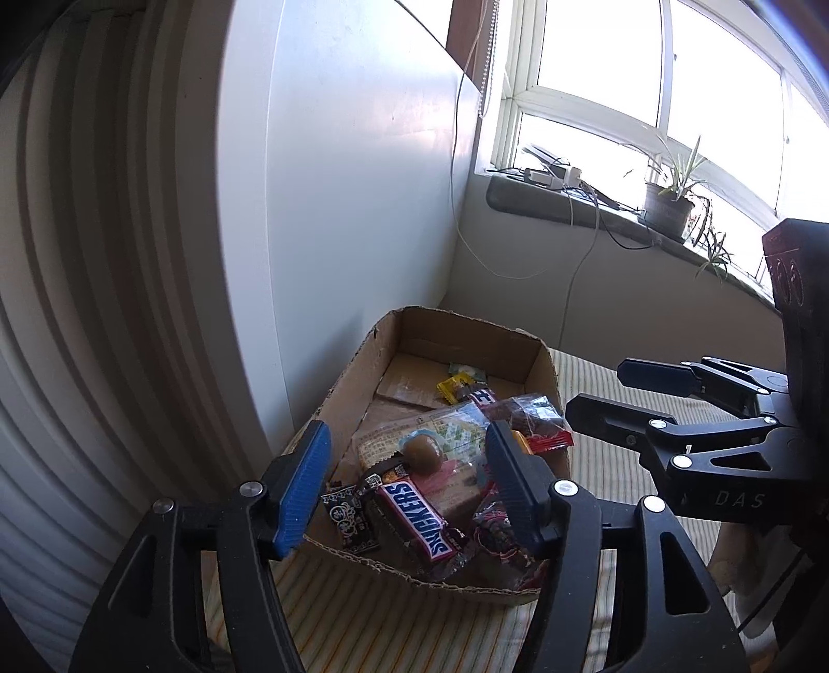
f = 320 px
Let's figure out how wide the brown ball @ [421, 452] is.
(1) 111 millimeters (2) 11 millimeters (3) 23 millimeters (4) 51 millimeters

(3)

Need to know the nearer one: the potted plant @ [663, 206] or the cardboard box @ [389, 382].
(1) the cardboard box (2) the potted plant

(1)

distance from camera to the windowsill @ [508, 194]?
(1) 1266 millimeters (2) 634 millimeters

(2)

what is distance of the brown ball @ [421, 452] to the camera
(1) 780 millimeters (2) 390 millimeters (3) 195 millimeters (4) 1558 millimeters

(3)

